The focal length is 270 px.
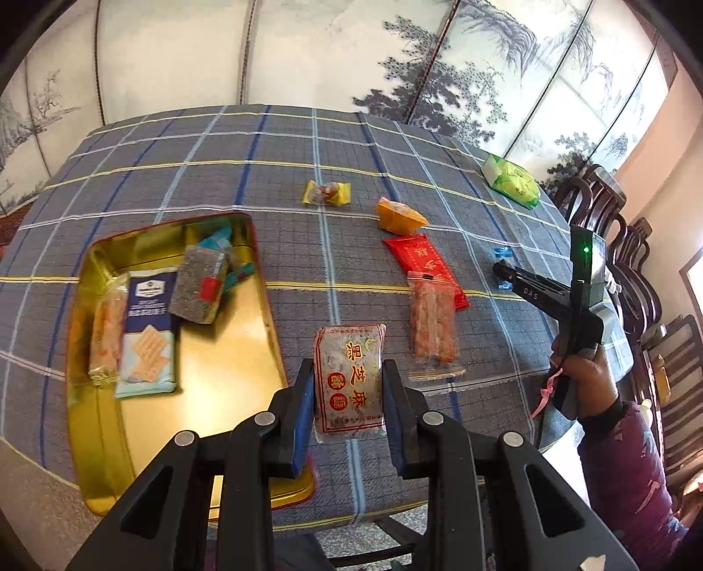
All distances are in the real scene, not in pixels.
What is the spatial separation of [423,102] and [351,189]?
563 mm

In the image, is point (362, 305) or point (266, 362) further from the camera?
point (362, 305)

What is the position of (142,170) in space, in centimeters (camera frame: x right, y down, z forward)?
(-32.2, -20.0, 29.3)

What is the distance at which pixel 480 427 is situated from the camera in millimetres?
222

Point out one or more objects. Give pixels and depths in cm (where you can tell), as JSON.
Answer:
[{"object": "cracker pack", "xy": [147, 334], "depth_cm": 17.5}, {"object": "yellow candy", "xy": [327, 193], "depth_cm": 31.2}, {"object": "open gold tin", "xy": [229, 352], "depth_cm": 20.6}, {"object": "clear sesame-bar packet", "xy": [349, 378]}, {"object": "dark seed bar", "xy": [198, 286], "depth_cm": 18.9}]

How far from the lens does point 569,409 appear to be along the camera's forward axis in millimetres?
220

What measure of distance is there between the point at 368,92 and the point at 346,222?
0.567 m

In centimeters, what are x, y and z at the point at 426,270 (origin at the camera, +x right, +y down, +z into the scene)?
(8.5, -3.1, 29.1)

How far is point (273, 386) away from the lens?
0.201 m

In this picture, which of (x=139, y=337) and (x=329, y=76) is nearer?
(x=139, y=337)

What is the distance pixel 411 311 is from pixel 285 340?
12.3 cm

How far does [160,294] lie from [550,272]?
1.889 ft

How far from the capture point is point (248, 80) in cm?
51.2

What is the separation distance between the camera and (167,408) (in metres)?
0.167

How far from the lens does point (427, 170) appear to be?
0.451 meters

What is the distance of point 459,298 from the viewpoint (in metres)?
0.287

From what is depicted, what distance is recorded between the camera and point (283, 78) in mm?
533

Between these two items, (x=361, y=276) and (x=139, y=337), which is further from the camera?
(x=361, y=276)
